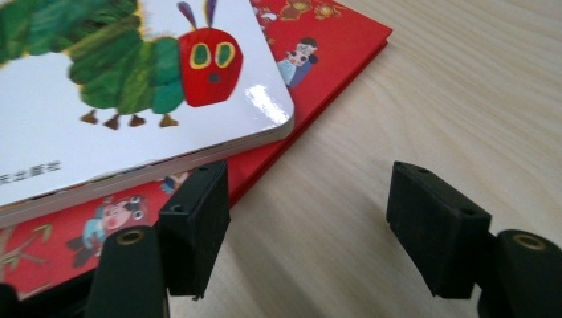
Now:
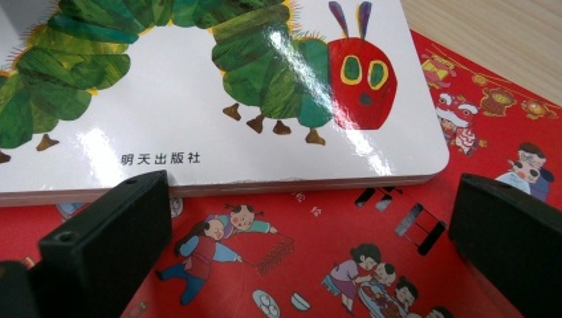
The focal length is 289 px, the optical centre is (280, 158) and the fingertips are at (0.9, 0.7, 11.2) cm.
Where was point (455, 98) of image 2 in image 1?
[261, 10]
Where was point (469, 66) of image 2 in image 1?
out of view
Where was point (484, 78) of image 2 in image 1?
out of view
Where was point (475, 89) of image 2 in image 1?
[280, 1]
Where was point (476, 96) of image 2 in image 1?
[279, 5]
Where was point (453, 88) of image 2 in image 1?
[263, 2]
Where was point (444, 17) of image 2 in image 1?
out of view
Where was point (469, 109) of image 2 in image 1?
[270, 17]
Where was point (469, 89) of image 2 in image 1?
[276, 1]
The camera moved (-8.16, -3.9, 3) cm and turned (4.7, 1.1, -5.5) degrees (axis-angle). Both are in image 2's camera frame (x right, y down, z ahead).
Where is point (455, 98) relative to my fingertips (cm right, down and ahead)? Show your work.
Match in image 1: (261, 10)
Lens distortion: small
With the camera's turn undone = (261, 10) rotated by (-4.7, -1.1, 5.5) degrees = (269, 37)
Disparity in x = 269 − 455 = -186 px
Pixels from centre = 269 − 280 = -11 px
Depth = (focal length × move right − pixels from centre × move ahead) ÷ disparity = (289 × (-8.16) − (-11) × 3) ÷ (-186) = (-2358.24 − (-33)) ÷ (-186) = -2325.24 ÷ (-186) = 12.5 cm
Right of the camera = (x − centre x) × depth ÷ focal length = (455 − 280) × 12.5 ÷ 289 = 7.6 cm
Down from the camera = (y − centre y) × depth ÷ focal length = (98 − 158) × 12.5 ÷ 289 = -2.6 cm
Offset = (right, down, depth) − fingertips = (7.6, -2.6, 12.5) − (0.9, 0.7, 11.2) = (6.7, -3.3, 1.3) cm
Would the fingertips close on that exact spot? no
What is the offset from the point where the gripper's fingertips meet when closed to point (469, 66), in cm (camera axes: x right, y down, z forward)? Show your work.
Match in image 1: out of view, so can't triangulate
Depth ≈ 13.4 cm
Right of the camera = (x − centre x) × depth ÷ focal length = (469 − 280) × 13.4 ÷ 289 = 8.8 cm
Down from the camera = (y − centre y) × depth ÷ focal length = (66 − 158) × 13.4 ÷ 289 = -4.3 cm
Offset = (right, down, depth) − fingertips = (8.8, -4.3, 13.4) − (0.9, 0.7, 11.2) = (7.9, -5.0, 2.2) cm
Would the fingertips close on that exact spot? no
